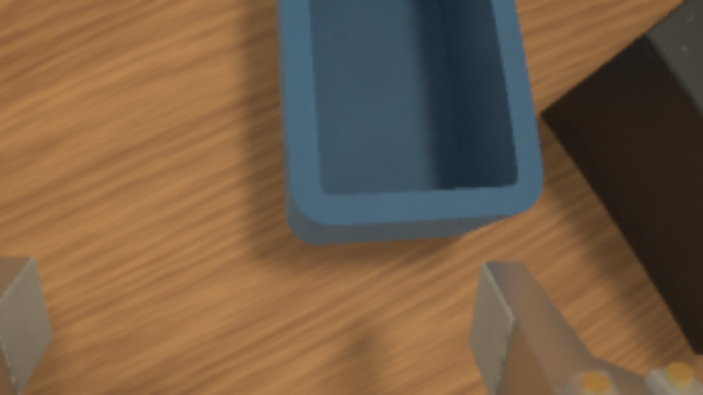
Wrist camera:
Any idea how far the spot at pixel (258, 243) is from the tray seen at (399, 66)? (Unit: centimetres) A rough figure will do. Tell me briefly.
Straight line: 8 cm.
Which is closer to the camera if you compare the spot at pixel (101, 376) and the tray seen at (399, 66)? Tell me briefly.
I'd say the spot at pixel (101, 376).
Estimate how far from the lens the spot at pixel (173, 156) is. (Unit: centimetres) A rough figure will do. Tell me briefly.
The spot at pixel (173, 156) sits about 19 cm away.
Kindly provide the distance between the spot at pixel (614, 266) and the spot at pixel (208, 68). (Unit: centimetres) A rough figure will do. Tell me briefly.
Approximately 16 cm.
